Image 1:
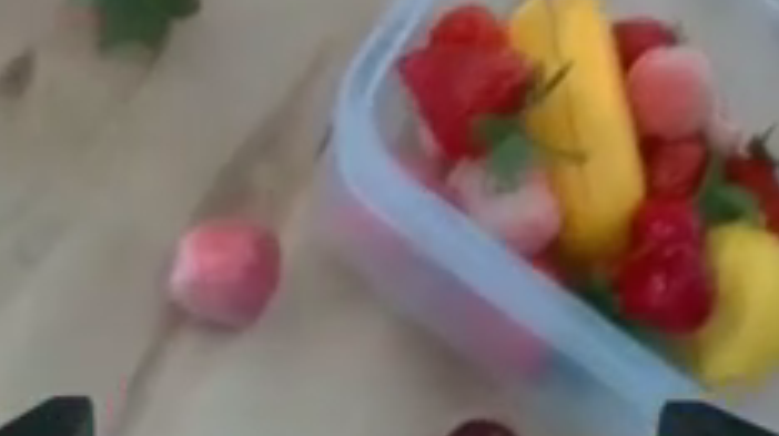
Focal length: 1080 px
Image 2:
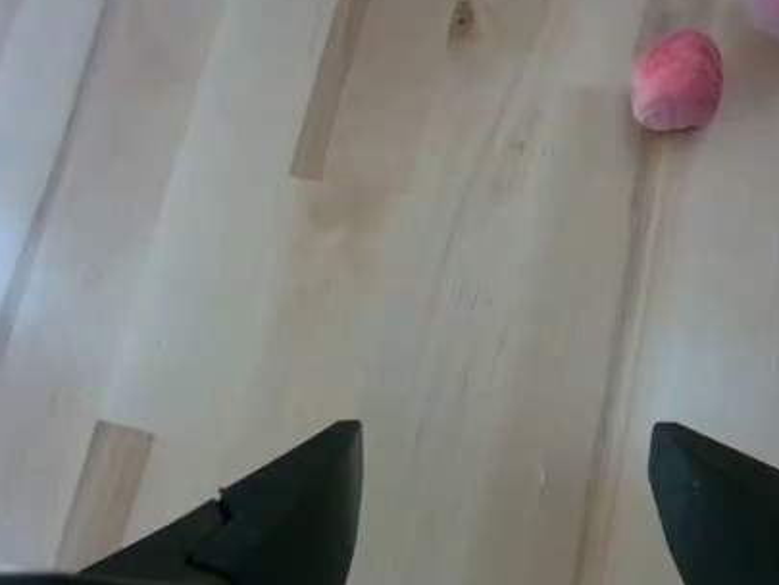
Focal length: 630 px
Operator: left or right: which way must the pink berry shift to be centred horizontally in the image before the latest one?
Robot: right
